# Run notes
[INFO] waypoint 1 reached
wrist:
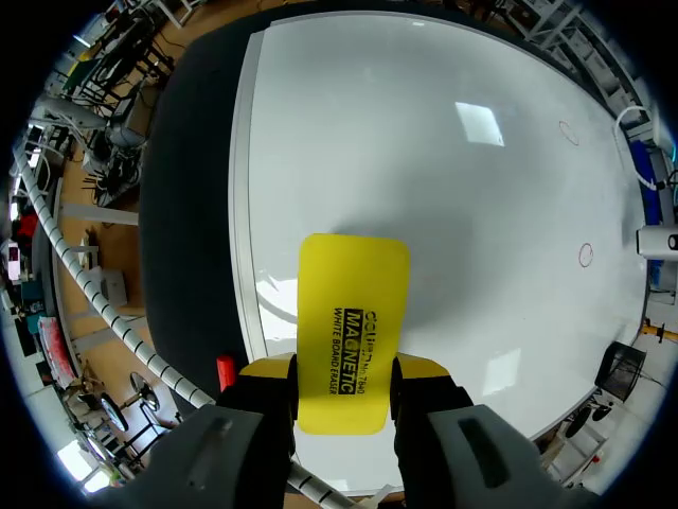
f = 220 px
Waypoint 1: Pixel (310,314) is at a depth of 8.7 cm.
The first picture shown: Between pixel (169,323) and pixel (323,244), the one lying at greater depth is pixel (169,323).
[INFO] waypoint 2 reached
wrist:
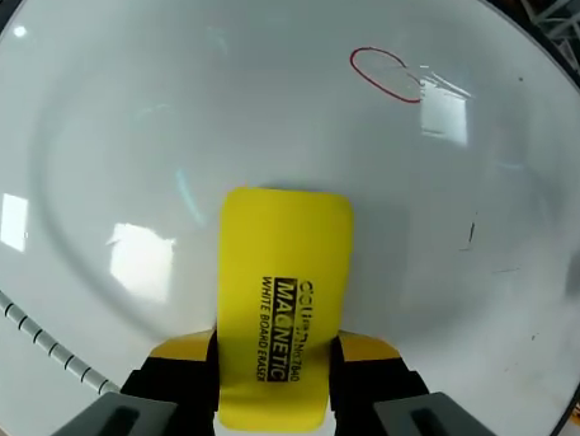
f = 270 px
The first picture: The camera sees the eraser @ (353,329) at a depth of 8.8 cm.
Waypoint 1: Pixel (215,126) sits 15.0 cm from the camera.
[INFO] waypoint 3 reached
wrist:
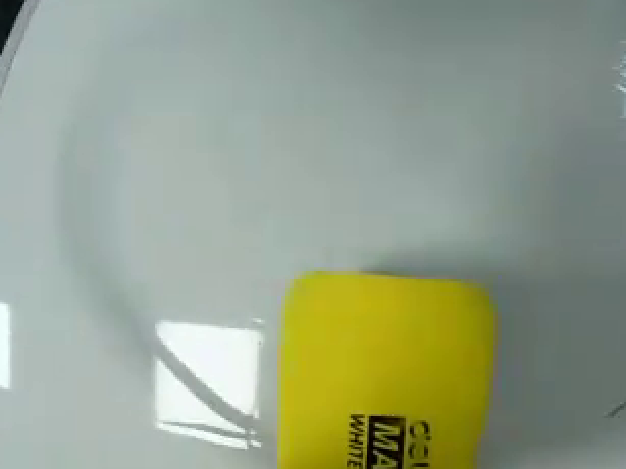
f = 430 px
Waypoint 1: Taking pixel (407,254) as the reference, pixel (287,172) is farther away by 5.6 cm.
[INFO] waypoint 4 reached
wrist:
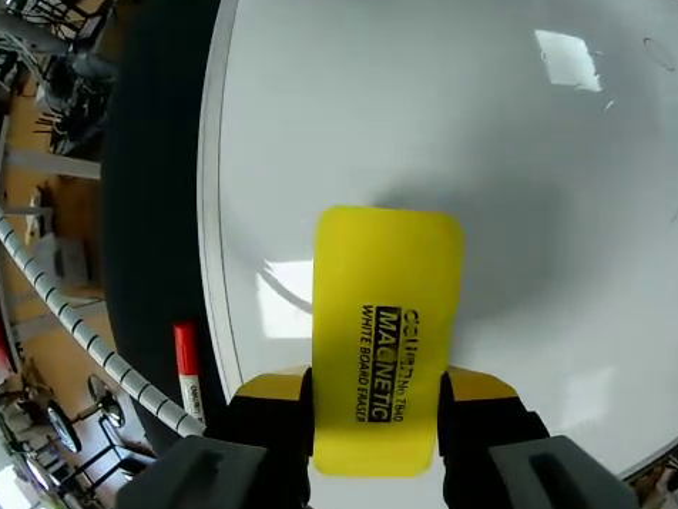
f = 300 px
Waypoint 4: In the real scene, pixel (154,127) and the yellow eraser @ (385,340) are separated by 22.2 cm, point to point.
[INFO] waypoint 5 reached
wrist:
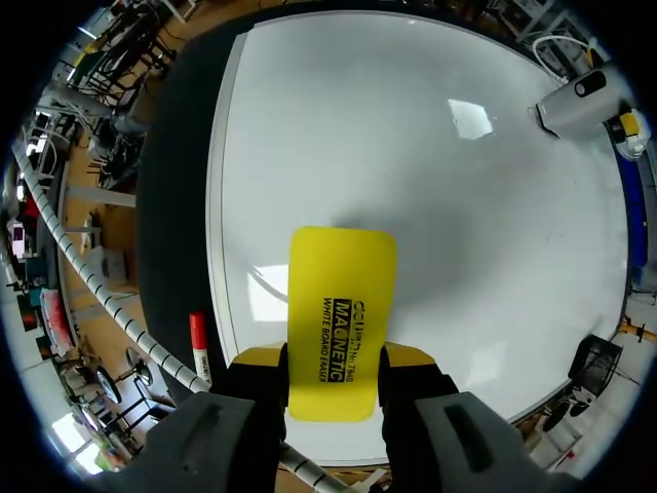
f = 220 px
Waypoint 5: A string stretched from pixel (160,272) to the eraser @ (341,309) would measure 20.8 cm.
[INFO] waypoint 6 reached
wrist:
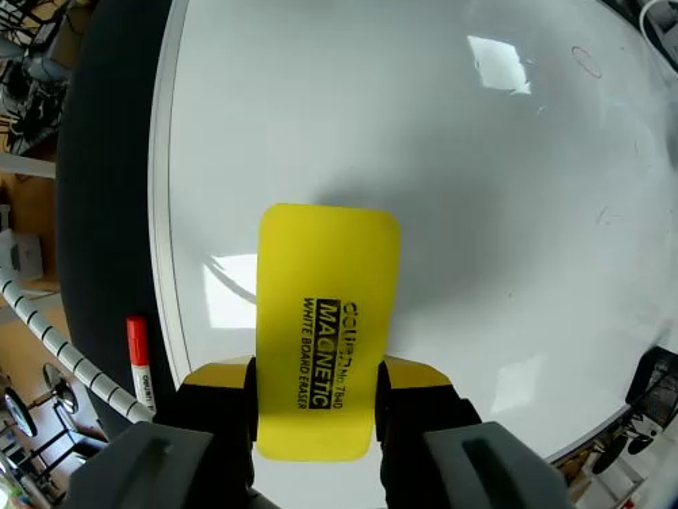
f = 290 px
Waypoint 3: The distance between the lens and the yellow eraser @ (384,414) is 8.1 cm.
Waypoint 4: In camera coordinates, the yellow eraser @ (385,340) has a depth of 9.1 cm.
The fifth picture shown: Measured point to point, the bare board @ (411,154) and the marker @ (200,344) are 25.8 cm apart.
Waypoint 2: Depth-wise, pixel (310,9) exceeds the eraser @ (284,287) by 3.8 cm.
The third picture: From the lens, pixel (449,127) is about 15.5 cm away.
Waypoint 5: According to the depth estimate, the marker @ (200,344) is 16.9 cm from the camera.
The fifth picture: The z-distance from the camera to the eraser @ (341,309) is 9.0 cm.
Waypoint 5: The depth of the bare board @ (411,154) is 15.5 cm.
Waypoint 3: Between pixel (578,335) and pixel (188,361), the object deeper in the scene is pixel (188,361).
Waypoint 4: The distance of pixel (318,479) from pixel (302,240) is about 17.6 cm.
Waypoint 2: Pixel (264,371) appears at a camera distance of 8.8 cm.
